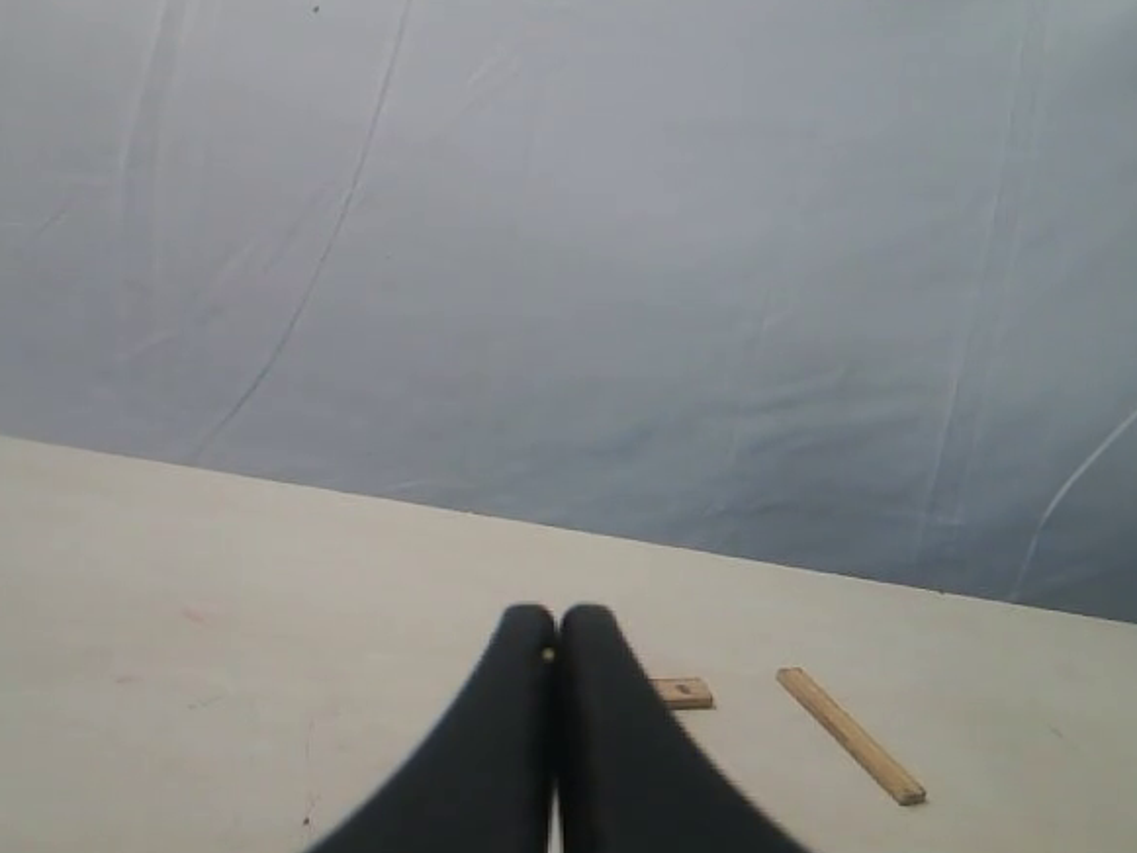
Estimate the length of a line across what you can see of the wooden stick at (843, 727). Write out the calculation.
True size ≈ 11.6 cm
Opposite edges: (784, 668), (918, 802)
Apparent size = √((918 - 784)² + (802 - 668)²) = 190 px
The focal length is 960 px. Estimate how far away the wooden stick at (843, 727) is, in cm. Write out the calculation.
Depth = focal length × true size / apparent size = 960 × 11.6 / 190 = 58.6 cm
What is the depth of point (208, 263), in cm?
74.0
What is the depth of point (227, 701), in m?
0.456
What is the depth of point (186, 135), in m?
0.713
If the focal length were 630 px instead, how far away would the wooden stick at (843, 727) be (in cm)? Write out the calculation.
Depth = focal length × true size / apparent size = 630 × 11.6 / 190 = 38.5 cm
